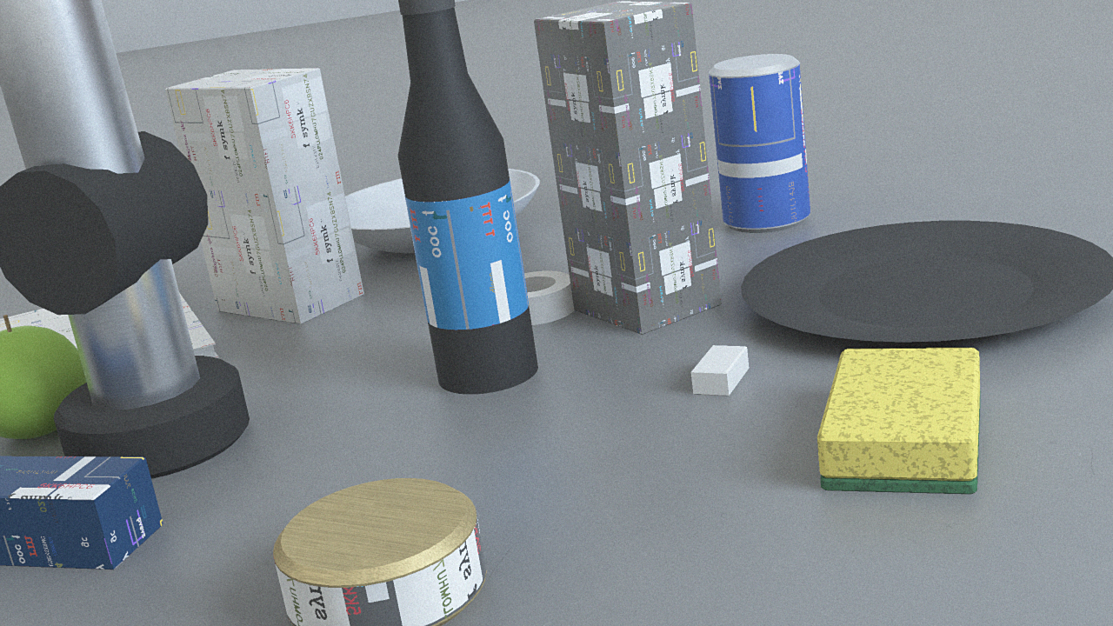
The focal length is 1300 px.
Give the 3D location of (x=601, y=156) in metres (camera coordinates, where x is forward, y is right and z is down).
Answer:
(0.777, 0.027, -0.094)

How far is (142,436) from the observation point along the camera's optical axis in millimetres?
683

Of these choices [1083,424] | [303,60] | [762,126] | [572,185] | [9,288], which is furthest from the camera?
[303,60]

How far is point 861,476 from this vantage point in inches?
22.61

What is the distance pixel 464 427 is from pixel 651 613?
0.721 ft

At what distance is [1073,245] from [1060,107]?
0.454 meters

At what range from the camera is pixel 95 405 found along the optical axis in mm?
711

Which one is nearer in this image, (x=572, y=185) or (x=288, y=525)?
(x=288, y=525)

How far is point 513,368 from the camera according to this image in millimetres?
745

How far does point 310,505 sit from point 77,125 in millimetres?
240

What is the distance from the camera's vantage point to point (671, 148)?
0.780 meters

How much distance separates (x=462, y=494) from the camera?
554mm

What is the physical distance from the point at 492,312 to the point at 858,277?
0.251 meters

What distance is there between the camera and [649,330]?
80.0 centimetres

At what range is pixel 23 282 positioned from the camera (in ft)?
2.207

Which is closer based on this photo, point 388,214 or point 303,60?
point 388,214

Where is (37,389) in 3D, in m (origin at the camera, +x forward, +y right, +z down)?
(0.744, -0.297, 0.044)
